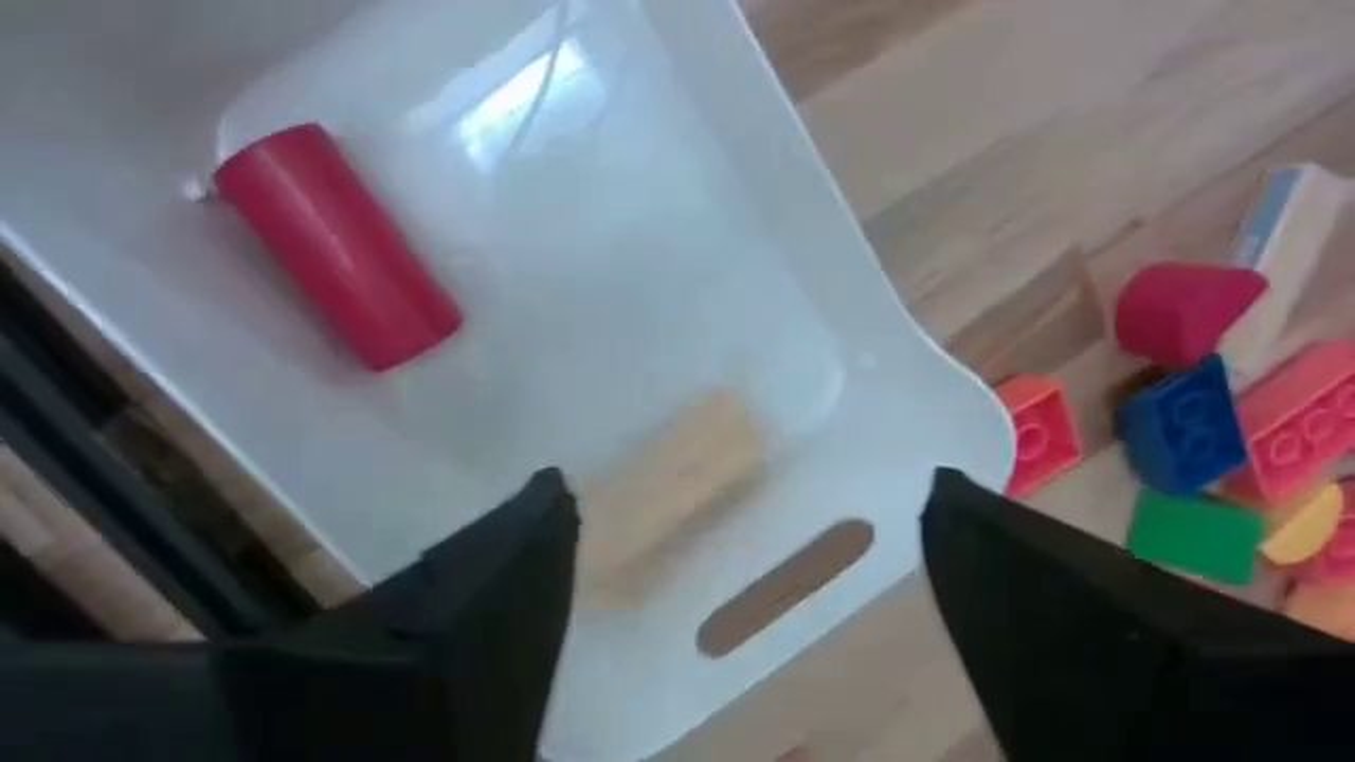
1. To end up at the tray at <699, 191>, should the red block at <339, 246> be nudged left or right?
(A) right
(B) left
A
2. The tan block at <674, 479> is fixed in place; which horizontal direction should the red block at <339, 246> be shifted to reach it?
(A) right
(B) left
A
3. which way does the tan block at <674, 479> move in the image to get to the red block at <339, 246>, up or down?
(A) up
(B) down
A
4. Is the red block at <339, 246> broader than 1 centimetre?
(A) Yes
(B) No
A
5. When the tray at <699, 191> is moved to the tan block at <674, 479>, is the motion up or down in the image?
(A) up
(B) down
B
